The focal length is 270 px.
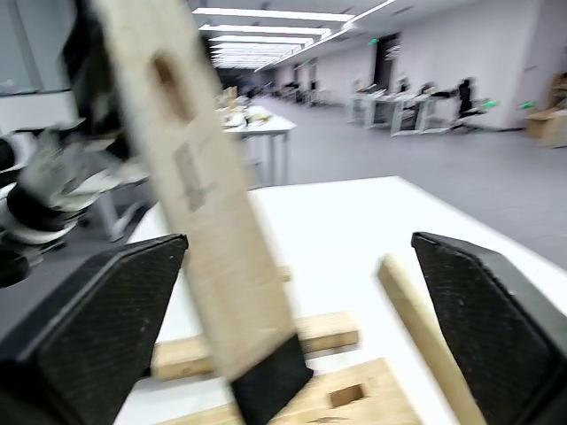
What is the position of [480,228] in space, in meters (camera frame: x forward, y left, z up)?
(0.546, -0.380, -0.008)

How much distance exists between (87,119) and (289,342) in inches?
7.83

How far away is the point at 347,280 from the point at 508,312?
37.1cm

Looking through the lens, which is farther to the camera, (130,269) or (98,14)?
(98,14)

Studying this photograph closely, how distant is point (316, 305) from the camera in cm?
37.4

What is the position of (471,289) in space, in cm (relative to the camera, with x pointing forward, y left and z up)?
(6.7, -4.4, -1.6)

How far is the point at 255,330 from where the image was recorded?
0.368 feet

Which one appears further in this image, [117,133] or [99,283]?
[117,133]

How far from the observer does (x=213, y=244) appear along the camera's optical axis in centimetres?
11.4

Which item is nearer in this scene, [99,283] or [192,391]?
[99,283]

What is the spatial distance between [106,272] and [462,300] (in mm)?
89

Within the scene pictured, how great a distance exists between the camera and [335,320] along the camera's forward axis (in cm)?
32.0

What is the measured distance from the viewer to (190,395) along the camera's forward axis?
265mm

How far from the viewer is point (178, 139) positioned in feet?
0.380

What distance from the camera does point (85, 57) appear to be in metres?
0.151

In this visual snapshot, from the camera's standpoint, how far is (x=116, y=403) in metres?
0.066

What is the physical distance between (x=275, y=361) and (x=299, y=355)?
0.040 ft
